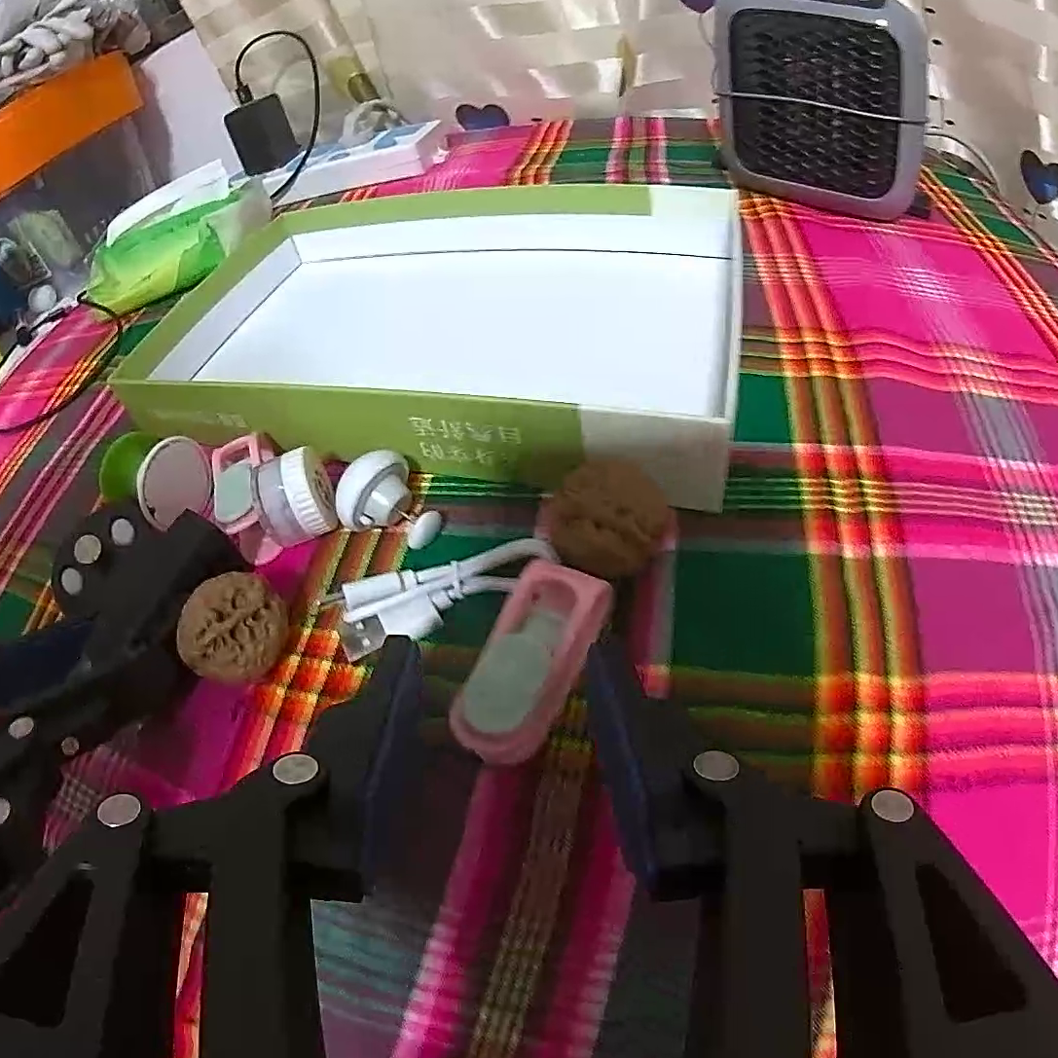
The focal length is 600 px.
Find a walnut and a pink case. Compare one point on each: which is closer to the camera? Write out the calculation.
Walnut: pixel (603, 518), depth ≈ 14.0 cm
Pink case: pixel (529, 668), depth ≈ 11.5 cm
Depths: 11.5 < 14.0
Answer: pink case
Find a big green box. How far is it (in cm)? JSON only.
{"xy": [346, 410], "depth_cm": 17.5}
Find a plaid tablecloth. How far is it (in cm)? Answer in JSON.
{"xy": [988, 531], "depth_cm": 13.4}
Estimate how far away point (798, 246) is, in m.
0.245
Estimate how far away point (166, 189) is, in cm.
32.6
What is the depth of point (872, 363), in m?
0.184
